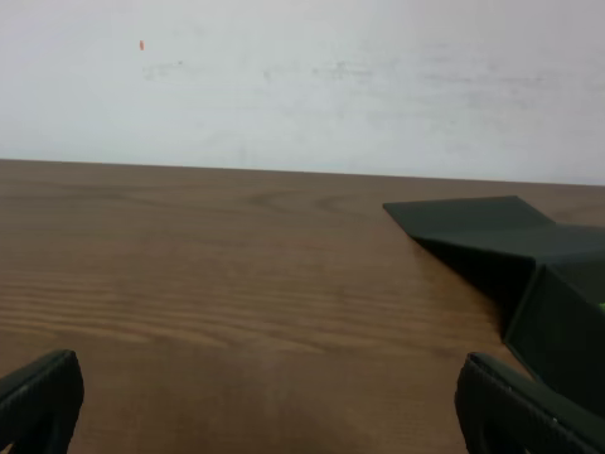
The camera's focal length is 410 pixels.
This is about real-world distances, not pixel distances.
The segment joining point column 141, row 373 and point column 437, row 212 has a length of 39.0 cm.
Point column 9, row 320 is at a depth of 31.0 cm.
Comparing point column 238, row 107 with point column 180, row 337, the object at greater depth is point column 238, row 107.
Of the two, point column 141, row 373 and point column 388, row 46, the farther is point column 388, row 46.
